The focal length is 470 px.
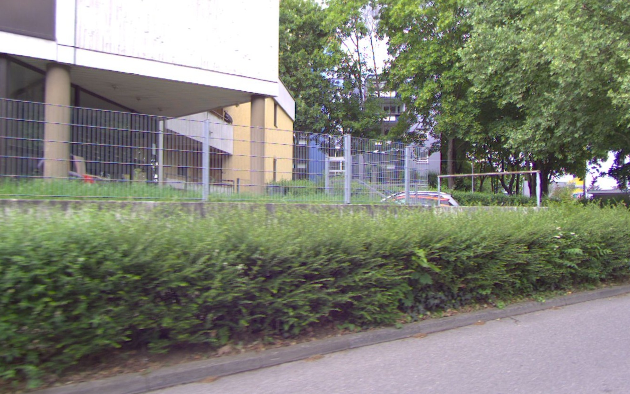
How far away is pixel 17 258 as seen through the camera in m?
3.01

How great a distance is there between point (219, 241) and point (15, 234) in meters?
1.55

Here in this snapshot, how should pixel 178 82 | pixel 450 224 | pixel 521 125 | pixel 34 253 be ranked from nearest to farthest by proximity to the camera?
pixel 34 253, pixel 450 224, pixel 178 82, pixel 521 125

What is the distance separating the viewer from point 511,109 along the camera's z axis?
33.2 meters

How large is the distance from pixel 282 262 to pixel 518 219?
4067mm

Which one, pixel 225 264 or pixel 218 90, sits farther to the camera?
pixel 218 90

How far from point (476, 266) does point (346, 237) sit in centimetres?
236

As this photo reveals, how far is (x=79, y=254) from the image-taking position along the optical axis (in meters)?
3.25

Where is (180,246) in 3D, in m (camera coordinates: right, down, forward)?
(-1.16, 0.41, 3.91)

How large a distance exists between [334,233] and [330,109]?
105 ft

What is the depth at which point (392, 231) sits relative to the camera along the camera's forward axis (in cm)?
528

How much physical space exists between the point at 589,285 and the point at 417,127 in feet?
126

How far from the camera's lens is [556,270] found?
24.8 feet

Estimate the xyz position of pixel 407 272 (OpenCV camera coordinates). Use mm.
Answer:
(1018, 810, 5350)

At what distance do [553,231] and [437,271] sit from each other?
2.40 metres

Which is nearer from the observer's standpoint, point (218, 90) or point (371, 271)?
point (371, 271)

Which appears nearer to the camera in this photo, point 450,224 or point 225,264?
point 225,264

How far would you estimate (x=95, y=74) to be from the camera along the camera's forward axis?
8.63m

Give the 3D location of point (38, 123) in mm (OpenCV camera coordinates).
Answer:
(-5335, -1364, 8472)

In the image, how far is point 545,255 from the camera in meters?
7.00

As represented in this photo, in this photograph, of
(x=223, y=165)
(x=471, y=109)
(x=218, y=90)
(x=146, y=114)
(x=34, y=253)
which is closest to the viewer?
(x=34, y=253)

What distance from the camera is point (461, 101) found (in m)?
33.0

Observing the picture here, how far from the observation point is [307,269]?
4.58m
